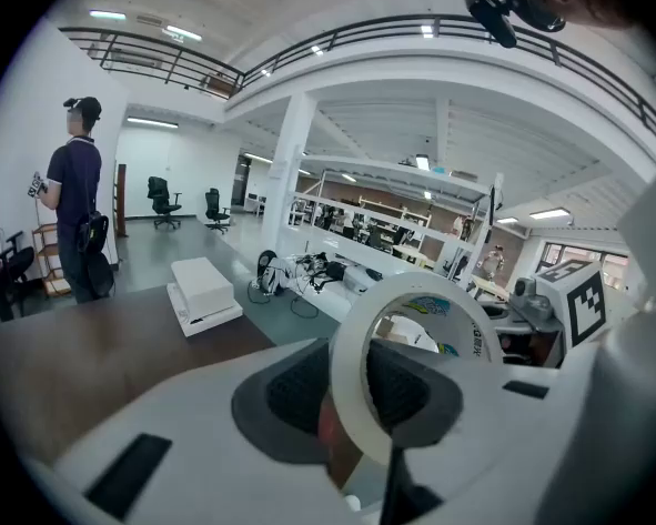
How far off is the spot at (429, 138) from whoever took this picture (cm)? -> 201.9
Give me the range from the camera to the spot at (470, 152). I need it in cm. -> 185.9
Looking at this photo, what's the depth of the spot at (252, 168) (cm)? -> 545.6
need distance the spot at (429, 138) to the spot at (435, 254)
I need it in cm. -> 453.1
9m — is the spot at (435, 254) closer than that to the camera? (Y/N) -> Y
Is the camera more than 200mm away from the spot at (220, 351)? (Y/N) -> Y
